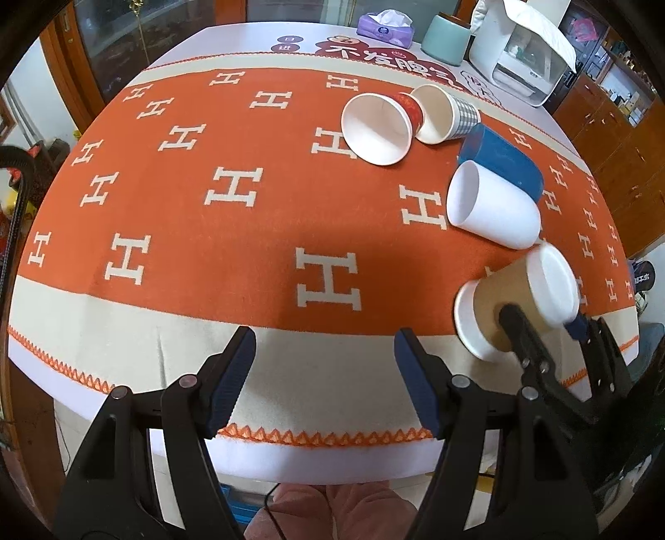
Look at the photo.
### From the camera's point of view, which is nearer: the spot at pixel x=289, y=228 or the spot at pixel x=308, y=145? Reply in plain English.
Of the spot at pixel x=308, y=145 and the spot at pixel x=289, y=228, the one nearer the lens is the spot at pixel x=289, y=228.

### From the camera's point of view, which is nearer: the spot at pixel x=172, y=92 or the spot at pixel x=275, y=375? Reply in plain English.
Of the spot at pixel x=275, y=375 and the spot at pixel x=172, y=92, the one nearer the lens is the spot at pixel x=275, y=375.

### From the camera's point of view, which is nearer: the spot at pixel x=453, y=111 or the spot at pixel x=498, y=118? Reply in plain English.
Of the spot at pixel x=498, y=118 and the spot at pixel x=453, y=111, the one nearer the lens is the spot at pixel x=453, y=111.

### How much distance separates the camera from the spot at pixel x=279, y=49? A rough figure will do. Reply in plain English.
The spot at pixel x=279, y=49 lies at roughly 0.36 metres from the camera.

